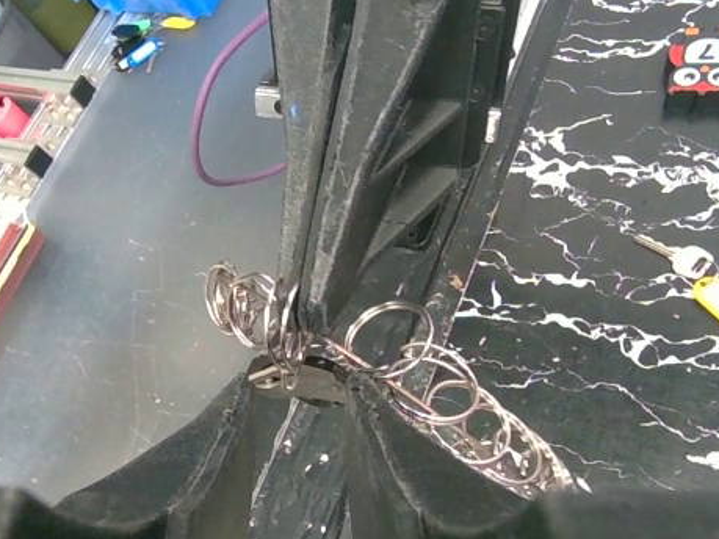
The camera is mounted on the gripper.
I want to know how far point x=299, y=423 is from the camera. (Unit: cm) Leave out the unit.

48.6

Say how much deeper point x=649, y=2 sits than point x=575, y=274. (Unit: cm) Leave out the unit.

10.0

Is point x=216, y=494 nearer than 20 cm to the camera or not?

yes

